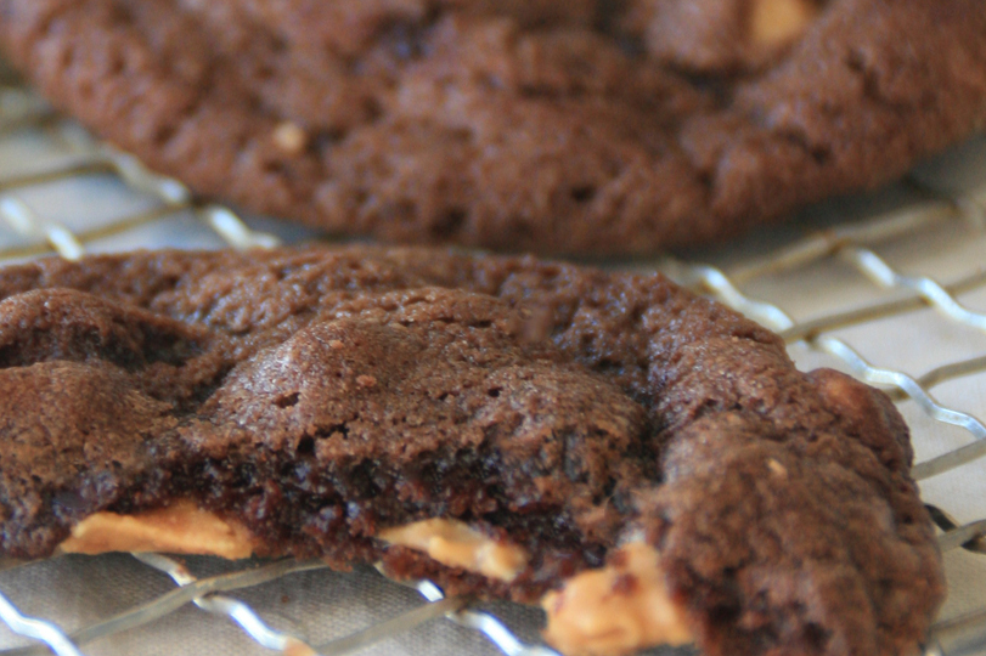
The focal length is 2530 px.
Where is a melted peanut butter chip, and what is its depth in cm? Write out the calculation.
Pixel: (161, 532)
Edges: (71, 533), (249, 536)
Apparent size = sqrt((249 - 71)**2 + (536 - 533)**2) = 178 px
Actual size ~ 1.2 cm
Depth = focal length * actual size / apparent size = 2530 * 1.2 / 178 = 17.1 cm
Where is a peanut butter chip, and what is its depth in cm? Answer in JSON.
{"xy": [615, 610], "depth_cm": 16.0}
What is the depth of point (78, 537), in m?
0.167
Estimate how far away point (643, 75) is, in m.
0.212
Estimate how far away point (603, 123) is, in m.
0.207
